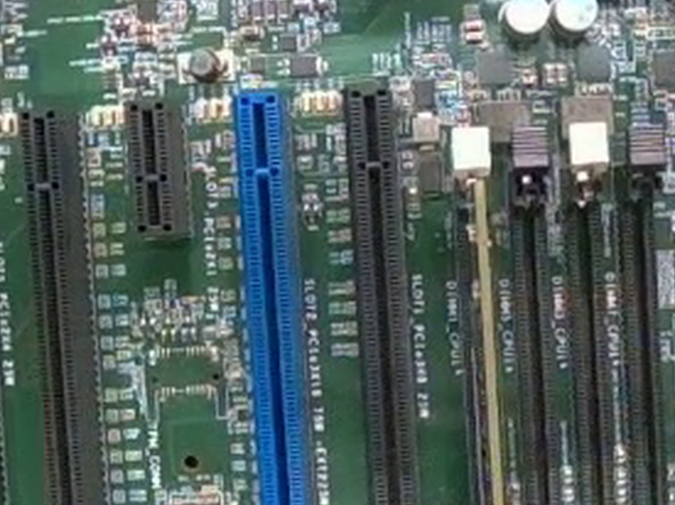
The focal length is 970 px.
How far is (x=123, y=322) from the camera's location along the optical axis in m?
0.195

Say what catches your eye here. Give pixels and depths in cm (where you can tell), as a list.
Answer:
- motherboard (219, 11): 19.0 cm
- ram (492, 378)

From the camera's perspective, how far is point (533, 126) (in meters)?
0.183

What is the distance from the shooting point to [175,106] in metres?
0.187

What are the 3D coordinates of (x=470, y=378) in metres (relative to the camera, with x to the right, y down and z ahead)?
(0.026, 0.024, 0.186)

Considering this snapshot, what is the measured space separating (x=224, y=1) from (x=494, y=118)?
0.187ft

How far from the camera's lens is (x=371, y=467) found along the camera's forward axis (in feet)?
0.608

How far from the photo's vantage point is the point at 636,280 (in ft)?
0.592

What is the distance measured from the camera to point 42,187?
0.188m

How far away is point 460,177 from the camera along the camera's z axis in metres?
0.174

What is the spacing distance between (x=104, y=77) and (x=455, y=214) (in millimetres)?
73

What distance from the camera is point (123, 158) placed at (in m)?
0.193

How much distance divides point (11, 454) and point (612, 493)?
118 mm

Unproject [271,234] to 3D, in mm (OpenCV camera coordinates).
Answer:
(-12, -3, 183)

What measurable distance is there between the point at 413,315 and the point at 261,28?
63 mm
